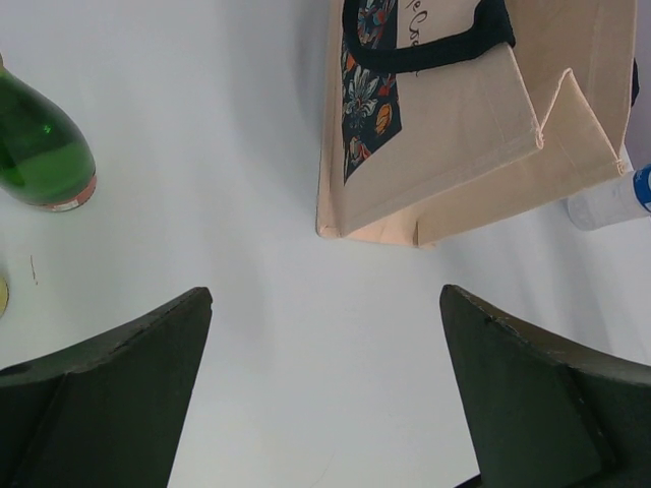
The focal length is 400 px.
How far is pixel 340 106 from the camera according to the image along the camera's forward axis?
17.73 inches

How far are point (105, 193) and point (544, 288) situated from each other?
0.539 m

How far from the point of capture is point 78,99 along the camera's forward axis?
0.364 meters

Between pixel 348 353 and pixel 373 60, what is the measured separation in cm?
27.7

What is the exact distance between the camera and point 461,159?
26.0 cm

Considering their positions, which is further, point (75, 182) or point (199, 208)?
point (199, 208)

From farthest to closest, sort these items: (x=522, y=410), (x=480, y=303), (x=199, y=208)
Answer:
(x=199, y=208) > (x=480, y=303) > (x=522, y=410)

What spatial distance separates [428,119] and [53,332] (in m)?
0.339

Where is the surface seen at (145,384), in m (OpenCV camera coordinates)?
(-0.045, 0.034, 0.098)

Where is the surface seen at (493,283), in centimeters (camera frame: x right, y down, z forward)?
(21.1, 4.6, 50.7)

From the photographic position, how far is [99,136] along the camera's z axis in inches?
14.35

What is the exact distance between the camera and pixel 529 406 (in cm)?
8.4

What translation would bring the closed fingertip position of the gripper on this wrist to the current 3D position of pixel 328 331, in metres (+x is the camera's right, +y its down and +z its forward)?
(0.001, 0.070, 0.262)

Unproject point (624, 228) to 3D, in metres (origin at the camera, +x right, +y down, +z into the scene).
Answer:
(0.471, -0.030, 0.628)

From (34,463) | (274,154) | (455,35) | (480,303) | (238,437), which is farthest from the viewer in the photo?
(274,154)

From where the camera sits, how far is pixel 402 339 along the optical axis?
1.449ft

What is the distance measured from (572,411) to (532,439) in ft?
0.060

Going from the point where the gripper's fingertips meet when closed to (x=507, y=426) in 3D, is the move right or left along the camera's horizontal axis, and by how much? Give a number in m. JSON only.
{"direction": "right", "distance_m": 0.045}

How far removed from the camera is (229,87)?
1.390ft

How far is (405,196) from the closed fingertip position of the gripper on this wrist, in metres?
0.188

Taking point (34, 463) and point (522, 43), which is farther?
point (522, 43)

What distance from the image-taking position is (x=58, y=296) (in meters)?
0.328

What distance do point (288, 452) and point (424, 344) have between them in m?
0.187

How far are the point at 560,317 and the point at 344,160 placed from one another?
0.372 metres

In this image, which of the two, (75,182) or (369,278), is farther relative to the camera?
(369,278)

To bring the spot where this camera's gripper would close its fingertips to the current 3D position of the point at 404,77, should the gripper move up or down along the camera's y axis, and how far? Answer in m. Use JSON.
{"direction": "up", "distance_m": 0.148}

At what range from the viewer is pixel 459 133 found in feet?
0.848
